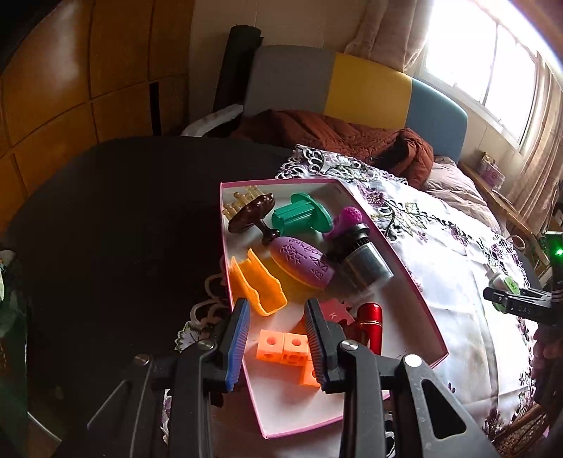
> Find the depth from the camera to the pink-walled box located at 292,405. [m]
0.140 m
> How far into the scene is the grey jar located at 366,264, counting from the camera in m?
0.201 m
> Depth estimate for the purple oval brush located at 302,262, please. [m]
0.210 m
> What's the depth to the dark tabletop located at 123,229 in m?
0.250 m
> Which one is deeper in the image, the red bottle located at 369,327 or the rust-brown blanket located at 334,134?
the rust-brown blanket
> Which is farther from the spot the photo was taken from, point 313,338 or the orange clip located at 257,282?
the orange clip located at 257,282
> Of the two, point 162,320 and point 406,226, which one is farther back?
point 406,226
